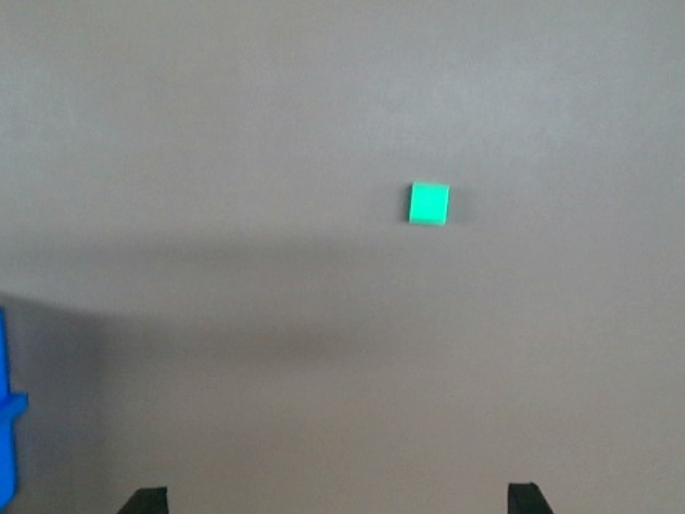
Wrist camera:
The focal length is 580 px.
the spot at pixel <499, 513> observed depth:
632 mm.
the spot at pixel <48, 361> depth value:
643 mm.
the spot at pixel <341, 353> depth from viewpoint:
616 mm.
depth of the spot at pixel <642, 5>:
538 mm.
